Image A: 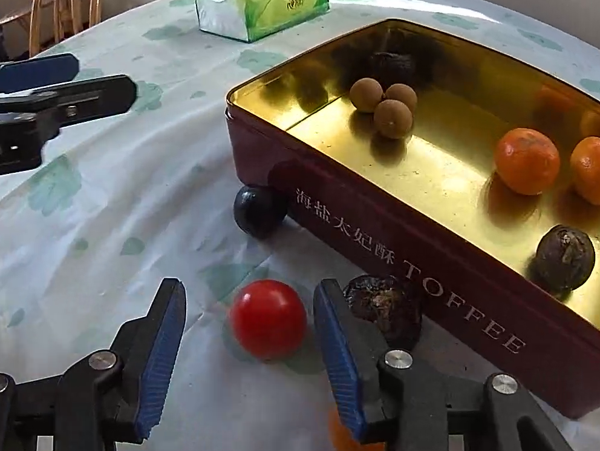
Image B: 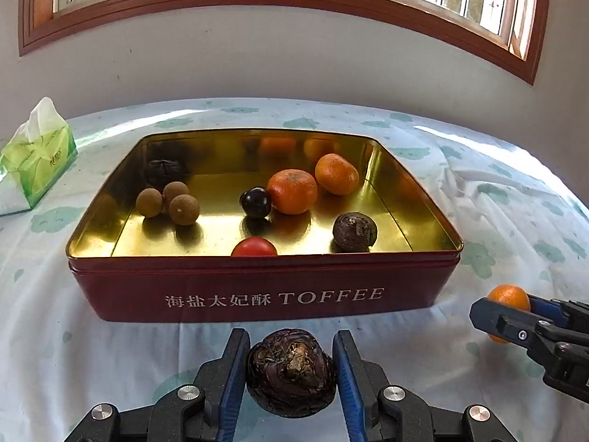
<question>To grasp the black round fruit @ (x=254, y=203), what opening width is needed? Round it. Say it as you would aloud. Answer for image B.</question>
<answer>Two centimetres.</answer>
